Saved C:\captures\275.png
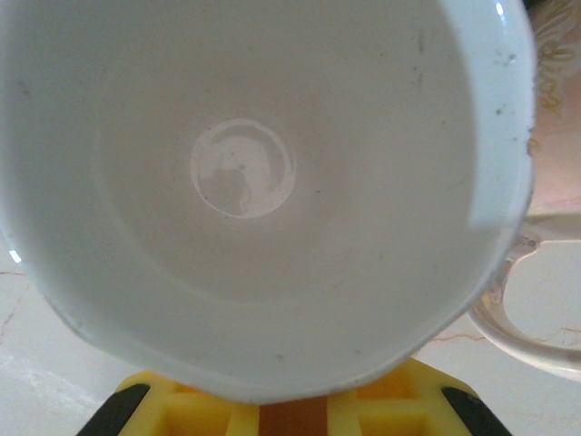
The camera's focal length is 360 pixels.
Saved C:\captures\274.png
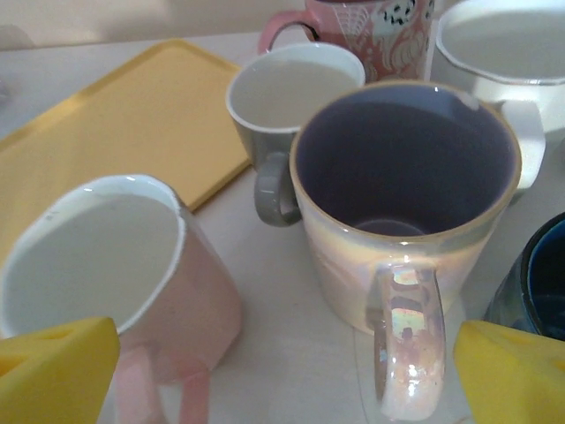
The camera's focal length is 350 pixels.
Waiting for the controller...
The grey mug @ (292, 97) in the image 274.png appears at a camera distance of 21.7 cm.
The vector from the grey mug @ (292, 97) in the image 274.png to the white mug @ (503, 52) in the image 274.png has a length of 11.5 cm.
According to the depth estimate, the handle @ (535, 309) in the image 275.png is 17.6 cm from the camera.
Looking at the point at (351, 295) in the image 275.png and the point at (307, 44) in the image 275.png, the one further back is the point at (307, 44) in the image 275.png.
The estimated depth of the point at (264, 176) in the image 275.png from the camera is 15.0 cm.
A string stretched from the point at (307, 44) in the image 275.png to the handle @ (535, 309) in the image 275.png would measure 16.9 cm.
